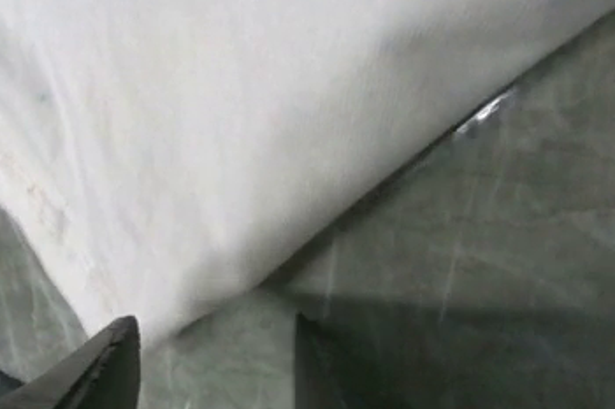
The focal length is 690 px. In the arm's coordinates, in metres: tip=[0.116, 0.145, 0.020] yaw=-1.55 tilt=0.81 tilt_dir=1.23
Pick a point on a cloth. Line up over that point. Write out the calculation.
Cloth: pixel (208, 30)
Spot straight below the gripper: (260, 302)
Error right in the picture ≈ -0.015 m
Error up in the picture ≈ 0.059 m
Picture right, in the arm's axes = (cos(yaw), sin(yaw)) = (cos(-1.55), sin(-1.55)) = (0.021, -1.000)
Picture up, in the arm's axes = (-sin(yaw), cos(yaw)) = (1.000, 0.021)
Move = error right · picture right + error up · picture up = -0.015 · (0.021, -1.000) + 0.059 · (1.000, 0.021) = (0.059, 0.016) m
Goal = tip + move = (0.116, 0.145) + (0.059, 0.016) = (0.175, 0.161) m
Length of the move = √(0.059² + 0.016²) = 0.061 m
Lined up already (within 0.02 m)? 0.061 ≥ 0.02, so no
